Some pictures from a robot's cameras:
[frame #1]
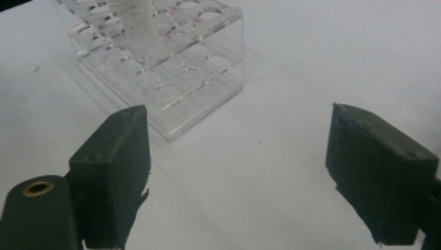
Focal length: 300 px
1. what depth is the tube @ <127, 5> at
181 millimetres.
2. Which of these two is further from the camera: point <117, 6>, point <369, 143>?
Point <117, 6>.
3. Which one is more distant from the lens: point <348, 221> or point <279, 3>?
Point <279, 3>.
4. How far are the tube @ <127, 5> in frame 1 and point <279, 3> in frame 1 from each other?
222 millimetres.
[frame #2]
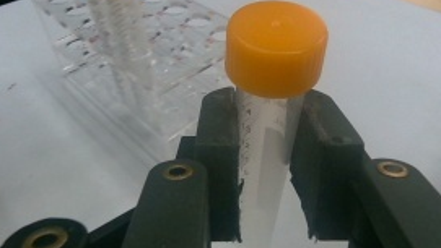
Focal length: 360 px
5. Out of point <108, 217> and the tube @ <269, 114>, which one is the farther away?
Point <108, 217>.
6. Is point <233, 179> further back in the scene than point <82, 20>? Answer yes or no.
No.
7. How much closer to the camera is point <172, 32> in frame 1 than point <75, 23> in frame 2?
34 millimetres.
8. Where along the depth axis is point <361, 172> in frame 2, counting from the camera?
73 millimetres.
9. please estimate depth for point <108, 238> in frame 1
73 millimetres.
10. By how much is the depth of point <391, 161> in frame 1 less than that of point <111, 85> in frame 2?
209 millimetres.
